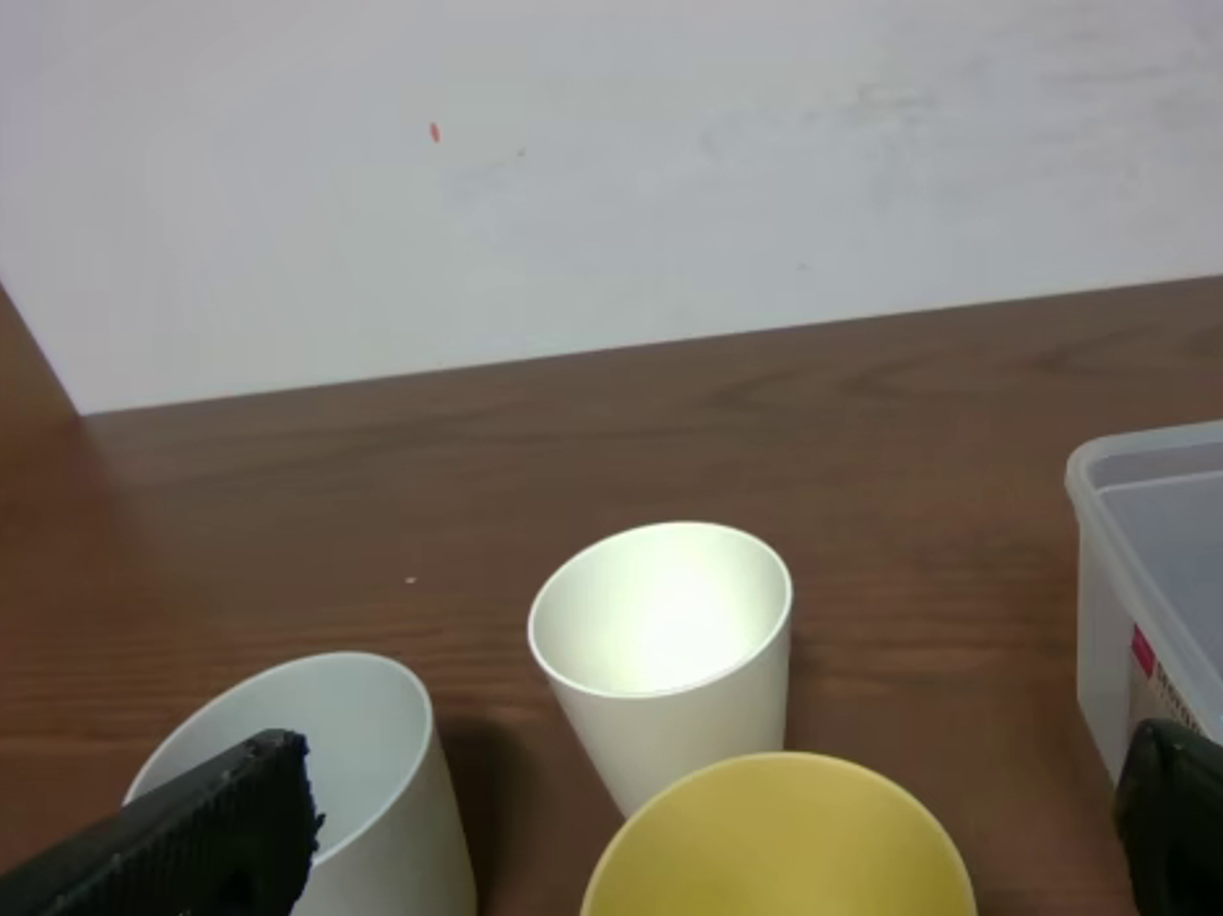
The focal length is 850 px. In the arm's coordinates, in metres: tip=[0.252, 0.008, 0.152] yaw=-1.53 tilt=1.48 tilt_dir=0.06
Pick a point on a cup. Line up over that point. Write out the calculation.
Cup: at (659, 615)
Spot straight below the gripper: below the picture
Error right in the picture ≈ -0.027 m
Error up in the picture ≈ 0.161 m
Picture right, in the arm's axes = (cos(yaw), sin(yaw)) = (cos(-1.53), sin(-1.53)) = (0.041, -0.999)
Picture up, in the arm's axes = (-sin(yaw), cos(yaw)) = (0.999, 0.041)
Move = error right · picture right + error up · picture up = -0.027 · (0.041, -0.999) + 0.161 · (0.999, 0.041) = (0.160, 0.034) m
New position = tip + move = (0.252, 0.008) + (0.160, 0.034) = (0.412, 0.042) m
Length of the move = √(0.160² + 0.034²) = 0.164 m
Lined up to begin with (within 0.02 m)? 0.164 ≥ 0.02, so no
